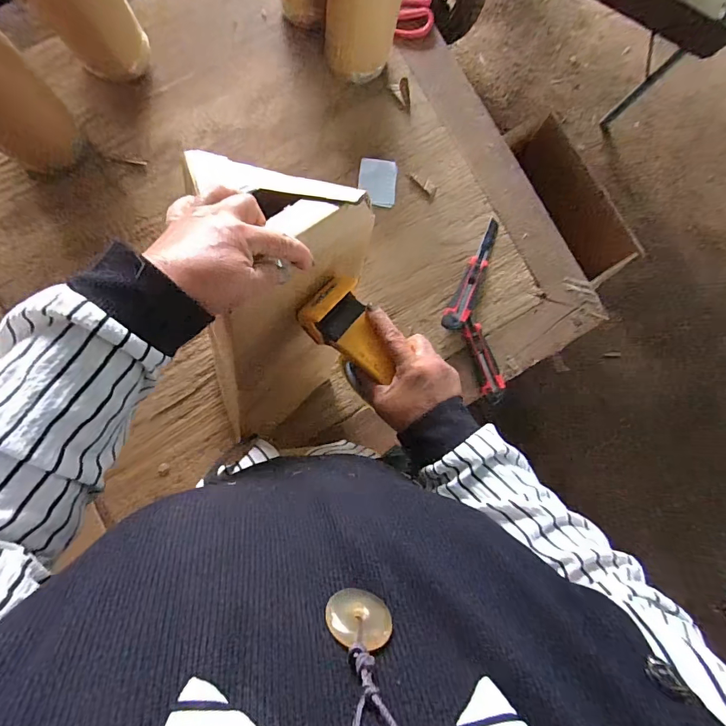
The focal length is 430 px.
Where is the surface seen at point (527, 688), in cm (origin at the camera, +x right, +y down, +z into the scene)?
(6.4, 12.7, 16.6)

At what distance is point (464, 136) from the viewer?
0.754m

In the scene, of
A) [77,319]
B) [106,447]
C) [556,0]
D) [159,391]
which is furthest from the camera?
[556,0]

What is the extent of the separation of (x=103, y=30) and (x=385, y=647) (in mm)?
819

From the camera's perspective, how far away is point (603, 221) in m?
0.902

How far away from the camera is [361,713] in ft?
0.481

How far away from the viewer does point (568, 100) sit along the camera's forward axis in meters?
1.449

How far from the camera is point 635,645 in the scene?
200mm

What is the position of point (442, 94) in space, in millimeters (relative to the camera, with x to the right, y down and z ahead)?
(141, -477, 757)

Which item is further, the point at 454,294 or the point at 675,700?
the point at 454,294

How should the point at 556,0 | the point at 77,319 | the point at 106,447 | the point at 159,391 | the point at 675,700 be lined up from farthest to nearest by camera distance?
the point at 556,0 → the point at 159,391 → the point at 106,447 → the point at 77,319 → the point at 675,700

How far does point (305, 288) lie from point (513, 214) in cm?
49.9

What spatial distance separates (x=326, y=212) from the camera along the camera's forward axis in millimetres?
396

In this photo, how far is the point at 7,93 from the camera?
1.773ft

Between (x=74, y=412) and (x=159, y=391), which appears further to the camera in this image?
(x=159, y=391)

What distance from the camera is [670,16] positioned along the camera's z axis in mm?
1049

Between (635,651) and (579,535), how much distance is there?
17.5cm

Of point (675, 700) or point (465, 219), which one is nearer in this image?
point (675, 700)

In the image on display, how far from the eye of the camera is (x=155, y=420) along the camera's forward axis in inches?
27.43

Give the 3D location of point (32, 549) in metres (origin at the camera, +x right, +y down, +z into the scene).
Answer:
(-0.193, 0.109, 0.249)

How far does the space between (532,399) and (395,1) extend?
1348mm

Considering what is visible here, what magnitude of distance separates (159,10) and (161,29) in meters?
0.031

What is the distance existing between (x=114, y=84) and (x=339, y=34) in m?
0.376
